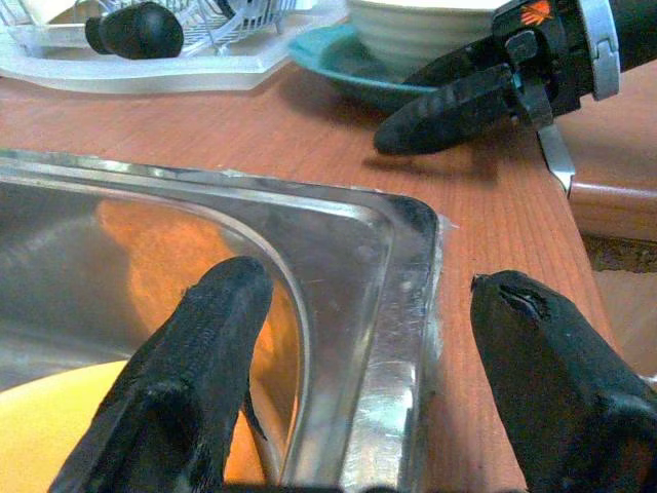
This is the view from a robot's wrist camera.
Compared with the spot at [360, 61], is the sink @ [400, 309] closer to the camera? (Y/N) Y.
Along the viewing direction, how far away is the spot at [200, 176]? 22.9 cm.
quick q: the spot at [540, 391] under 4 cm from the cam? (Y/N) N.
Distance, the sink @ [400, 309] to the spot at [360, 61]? 25.1 cm.
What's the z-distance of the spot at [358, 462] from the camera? 10.7 cm.
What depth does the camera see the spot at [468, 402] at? 12.7 cm.
